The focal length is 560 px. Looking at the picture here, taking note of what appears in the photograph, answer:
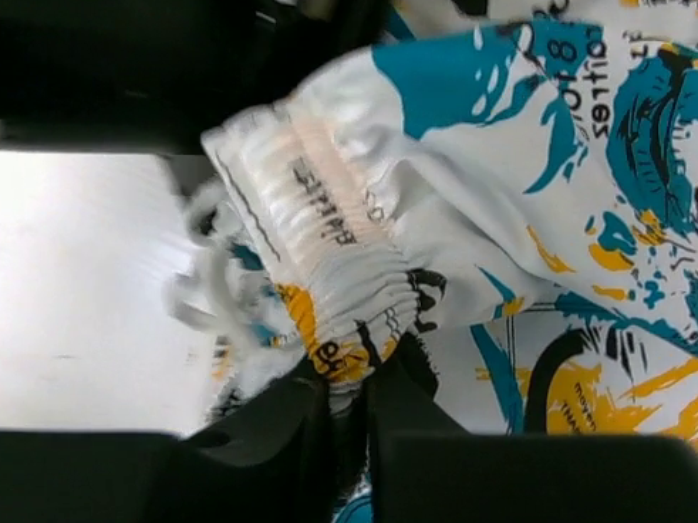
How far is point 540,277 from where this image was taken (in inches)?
5.81

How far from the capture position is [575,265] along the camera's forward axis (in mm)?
148

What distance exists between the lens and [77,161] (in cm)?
30.2

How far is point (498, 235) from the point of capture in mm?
140

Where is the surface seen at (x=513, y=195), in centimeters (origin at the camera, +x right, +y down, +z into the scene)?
(4.2, -1.7, 13.9)

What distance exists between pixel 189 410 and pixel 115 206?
4.80 inches

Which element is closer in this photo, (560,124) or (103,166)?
(560,124)

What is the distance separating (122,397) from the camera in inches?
13.15

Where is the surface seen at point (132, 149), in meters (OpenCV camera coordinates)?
(-0.059, -0.031, 0.156)

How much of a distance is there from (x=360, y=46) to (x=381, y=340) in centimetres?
8.0

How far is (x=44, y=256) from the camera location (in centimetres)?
32.1

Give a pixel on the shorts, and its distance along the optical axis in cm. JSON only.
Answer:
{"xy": [621, 141], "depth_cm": 14.9}

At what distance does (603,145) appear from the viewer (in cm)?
14.7

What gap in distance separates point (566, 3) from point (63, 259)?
28.3 centimetres

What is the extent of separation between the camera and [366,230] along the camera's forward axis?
0.418 ft

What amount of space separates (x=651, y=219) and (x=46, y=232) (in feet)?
0.99

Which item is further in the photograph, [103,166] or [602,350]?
[103,166]
